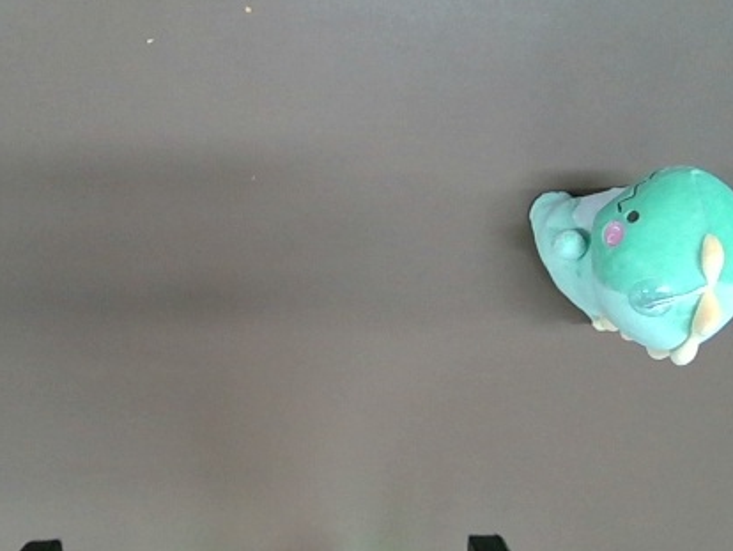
Q: What's the as-the-crow-flies distance from the surface at (640, 550) to the surface at (601, 248)?
A: Around 41.6 centimeters
Q: What's the depth of the surface at (220, 170) in this frame?
A: Around 58.1 centimeters
Q: What's the depth of the surface at (257, 374) in this frame?
A: Around 64.1 centimeters
Q: Kindly provide the distance between the surface at (220, 170) and the surface at (257, 374).
A: Around 19.4 centimeters
